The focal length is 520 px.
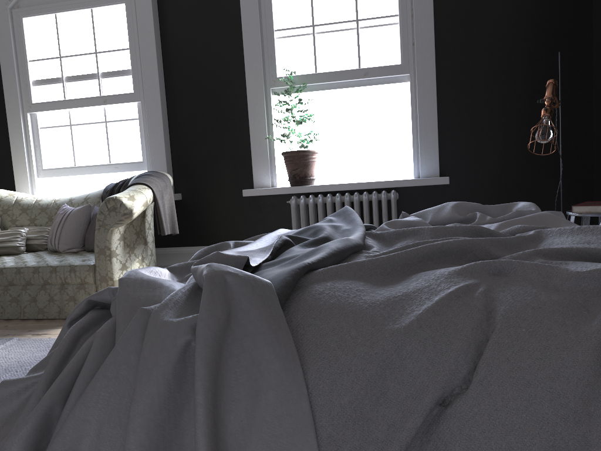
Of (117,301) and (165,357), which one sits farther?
(117,301)

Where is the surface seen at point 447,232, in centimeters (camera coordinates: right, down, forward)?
(58, -1, 205)

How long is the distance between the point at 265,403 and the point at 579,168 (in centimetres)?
467

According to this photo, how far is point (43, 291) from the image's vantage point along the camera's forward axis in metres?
4.17

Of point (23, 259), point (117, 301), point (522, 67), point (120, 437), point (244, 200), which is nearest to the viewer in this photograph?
point (120, 437)

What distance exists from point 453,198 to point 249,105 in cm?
223

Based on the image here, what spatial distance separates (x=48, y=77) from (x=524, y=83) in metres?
4.92

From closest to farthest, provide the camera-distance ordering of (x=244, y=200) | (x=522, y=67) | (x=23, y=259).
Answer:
(x=23, y=259), (x=522, y=67), (x=244, y=200)

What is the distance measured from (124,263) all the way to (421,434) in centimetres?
348

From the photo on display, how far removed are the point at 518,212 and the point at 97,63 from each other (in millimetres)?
4831

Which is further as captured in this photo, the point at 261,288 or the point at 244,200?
the point at 244,200

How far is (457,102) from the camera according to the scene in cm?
498

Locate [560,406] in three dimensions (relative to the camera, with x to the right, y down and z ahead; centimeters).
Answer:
(53, 35, 106)

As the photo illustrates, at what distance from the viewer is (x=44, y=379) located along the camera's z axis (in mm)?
1284

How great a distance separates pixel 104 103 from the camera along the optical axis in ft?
18.2

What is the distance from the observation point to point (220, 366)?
1159 millimetres

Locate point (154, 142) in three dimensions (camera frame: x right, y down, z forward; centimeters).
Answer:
(-153, -98, 547)

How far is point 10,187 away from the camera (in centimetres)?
602

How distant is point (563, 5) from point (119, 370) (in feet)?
16.7

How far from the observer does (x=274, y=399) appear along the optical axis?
1150mm

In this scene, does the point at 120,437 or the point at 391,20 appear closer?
the point at 120,437

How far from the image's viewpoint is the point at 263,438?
1129 mm

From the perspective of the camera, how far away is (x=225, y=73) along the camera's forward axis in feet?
17.7
